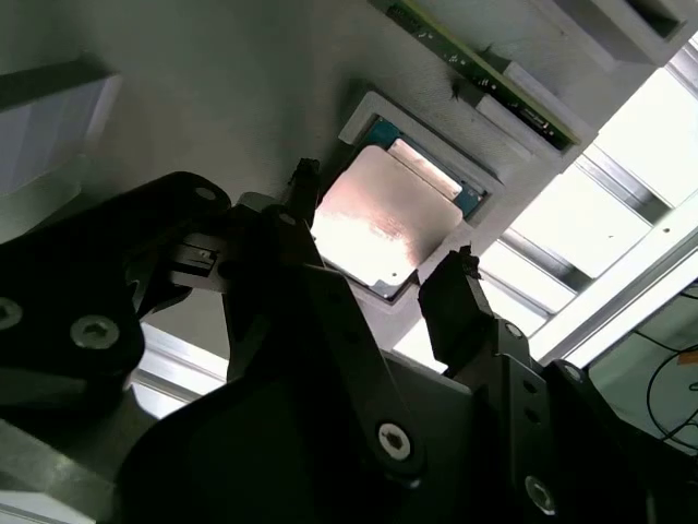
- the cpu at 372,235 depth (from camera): 0.151 m
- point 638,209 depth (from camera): 0.171 m
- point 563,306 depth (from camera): 0.195 m
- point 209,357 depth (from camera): 0.210 m
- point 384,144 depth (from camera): 0.137 m
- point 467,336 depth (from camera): 0.124 m
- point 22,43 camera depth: 0.133 m
